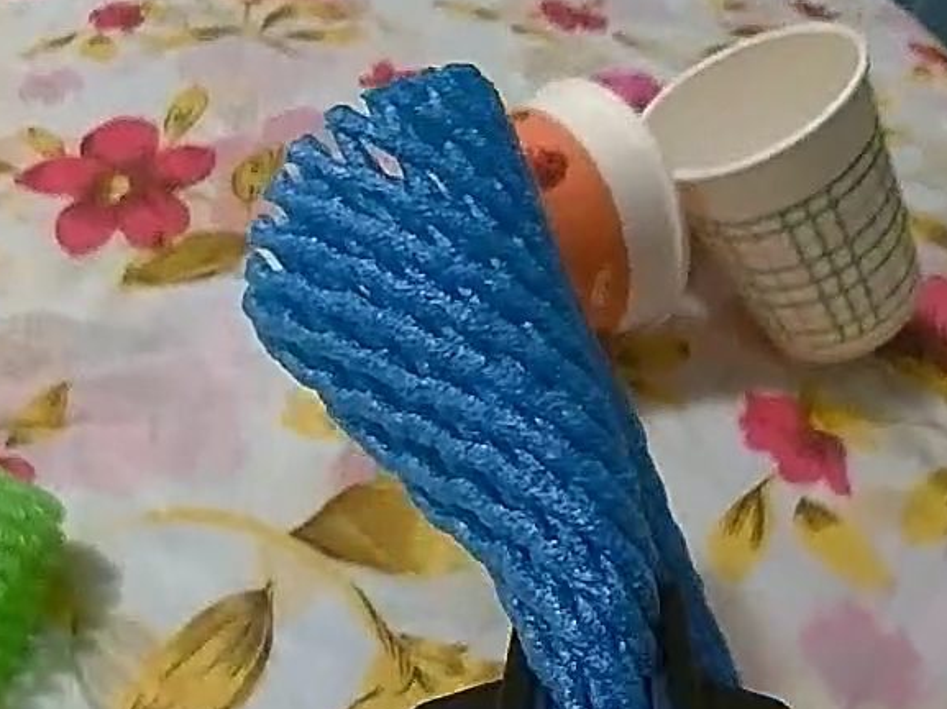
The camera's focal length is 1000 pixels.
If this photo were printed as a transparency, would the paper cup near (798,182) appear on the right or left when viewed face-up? right
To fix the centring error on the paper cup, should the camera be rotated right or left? right
